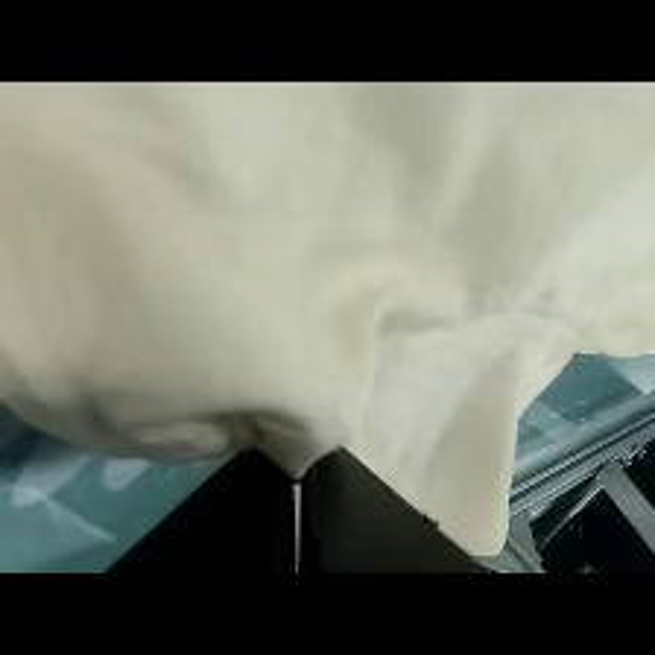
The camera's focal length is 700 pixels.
Input: distance camera the spot at pixel <633, 495>
A) 136 cm B) 212 cm C) 56 cm D) 87 cm
Output: C) 56 cm
Input: I want to know how far the spot at pixel <571, 489> is from the camera.
A) 53 cm B) 101 cm
Output: A) 53 cm
Input: I'd like to know the distance between the spot at pixel <621, 492> and the spot at pixel <633, 495>.
A) 2 cm B) 1 cm
Output: B) 1 cm
Input: What is the depth value of the spot at pixel <650, 489>?
A) 91 cm B) 37 cm C) 143 cm D) 58 cm
Output: D) 58 cm
Input: In three-dimensional space, how far apart are the spot at pixel <595, 481> and the spot at pixel <571, 489>?
A) 5 cm B) 3 cm
Output: B) 3 cm
Input: How far away from the viewer does the spot at pixel <571, 428> sit?
A) 41 cm B) 86 cm
Output: A) 41 cm
Input: Say the depth of the spot at pixel <621, 492>.
A) 37 cm B) 84 cm C) 25 cm D) 56 cm
Output: D) 56 cm
Input: So how far is the spot at pixel <595, 507> from the spot at pixel <650, 489>?
A) 5 cm B) 19 cm C) 10 cm D) 37 cm
Output: A) 5 cm
